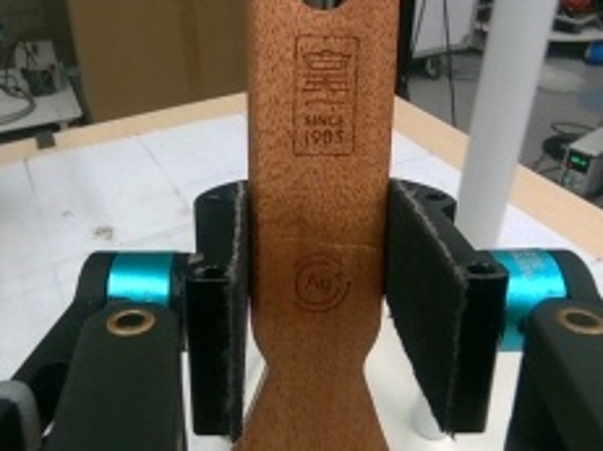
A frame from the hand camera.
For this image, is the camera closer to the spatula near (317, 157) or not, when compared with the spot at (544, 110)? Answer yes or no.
yes
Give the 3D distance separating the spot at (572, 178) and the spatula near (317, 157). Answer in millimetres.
about 1825 millimetres
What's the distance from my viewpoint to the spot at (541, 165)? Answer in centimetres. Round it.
about 197 centimetres
